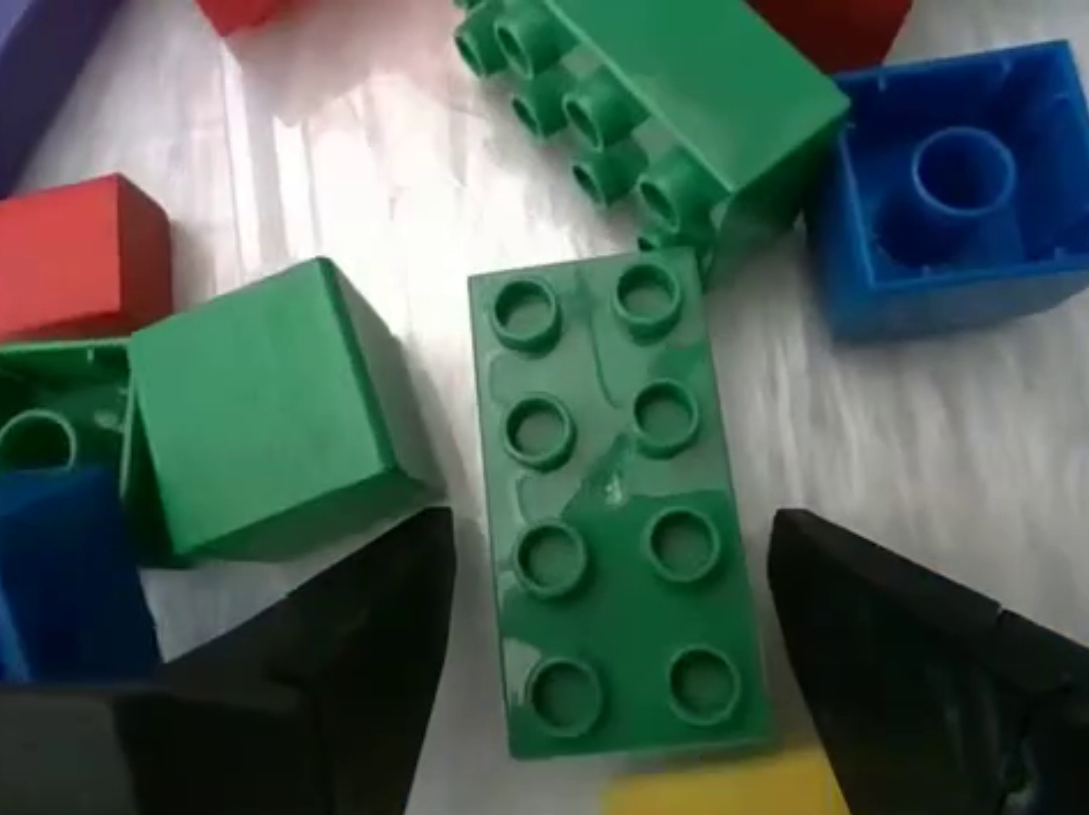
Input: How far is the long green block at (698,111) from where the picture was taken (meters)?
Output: 0.091
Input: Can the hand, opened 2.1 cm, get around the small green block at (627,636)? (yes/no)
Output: no
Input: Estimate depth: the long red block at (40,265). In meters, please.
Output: 0.117
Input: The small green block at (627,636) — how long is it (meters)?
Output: 0.063
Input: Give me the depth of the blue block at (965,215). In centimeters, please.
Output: 9.2
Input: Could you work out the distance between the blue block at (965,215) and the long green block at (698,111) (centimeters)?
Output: 3.6
